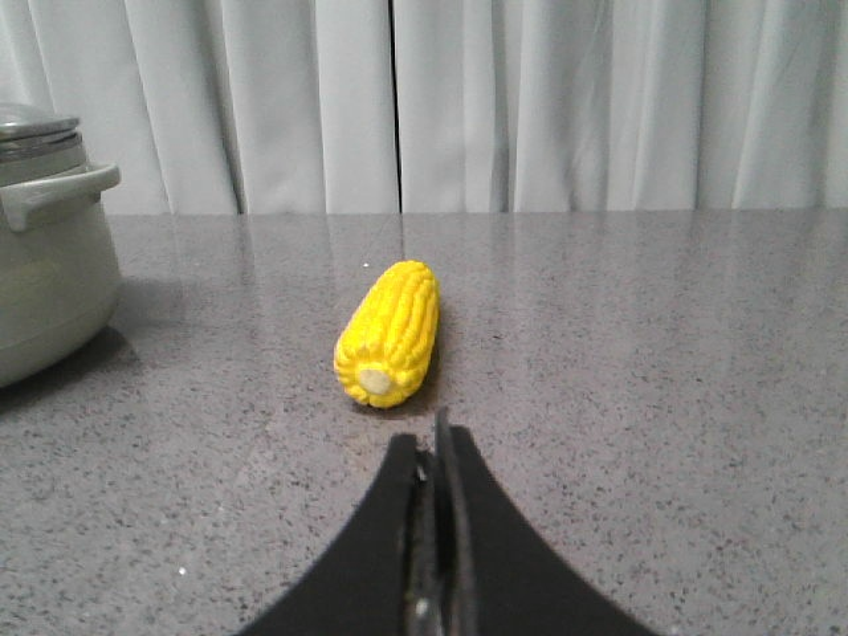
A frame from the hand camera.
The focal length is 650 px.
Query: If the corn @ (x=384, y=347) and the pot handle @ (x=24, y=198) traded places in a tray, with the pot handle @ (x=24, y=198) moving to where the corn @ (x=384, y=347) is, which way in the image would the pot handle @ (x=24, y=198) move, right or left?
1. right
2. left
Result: 1.
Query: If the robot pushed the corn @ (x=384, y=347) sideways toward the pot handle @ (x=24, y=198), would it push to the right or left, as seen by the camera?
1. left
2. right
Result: 1.
